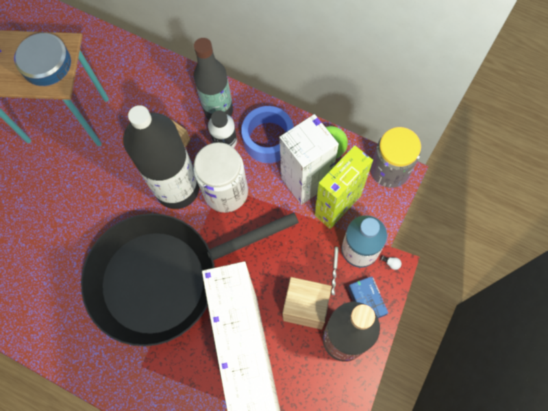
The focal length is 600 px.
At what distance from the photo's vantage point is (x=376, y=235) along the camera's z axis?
99.3 centimetres

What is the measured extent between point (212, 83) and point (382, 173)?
35.1cm

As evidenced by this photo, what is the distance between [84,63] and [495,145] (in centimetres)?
155.7

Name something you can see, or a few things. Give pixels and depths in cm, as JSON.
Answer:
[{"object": "bottle", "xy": [222, 129], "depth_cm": 111.6}, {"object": "jar", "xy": [221, 177], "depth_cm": 101.8}, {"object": "box", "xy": [342, 186], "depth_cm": 97.1}]

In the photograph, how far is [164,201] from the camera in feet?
3.667

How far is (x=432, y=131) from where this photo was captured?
5.364ft

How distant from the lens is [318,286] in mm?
1004

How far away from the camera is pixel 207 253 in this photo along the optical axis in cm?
108.8

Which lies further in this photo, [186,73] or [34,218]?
[186,73]

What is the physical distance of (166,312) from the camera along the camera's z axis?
3.580 ft

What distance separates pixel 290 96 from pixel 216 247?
0.893 meters

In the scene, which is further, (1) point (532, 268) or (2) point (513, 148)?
(2) point (513, 148)

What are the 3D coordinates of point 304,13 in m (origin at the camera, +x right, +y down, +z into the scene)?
(0.073, -0.459, 1.436)

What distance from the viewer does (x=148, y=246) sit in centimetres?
113.0

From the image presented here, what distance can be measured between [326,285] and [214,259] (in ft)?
0.706

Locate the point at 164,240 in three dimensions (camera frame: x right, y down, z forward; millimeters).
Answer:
(-206, 65, 1134)

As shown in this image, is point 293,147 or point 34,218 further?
point 34,218

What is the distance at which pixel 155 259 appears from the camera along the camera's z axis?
1.122 m
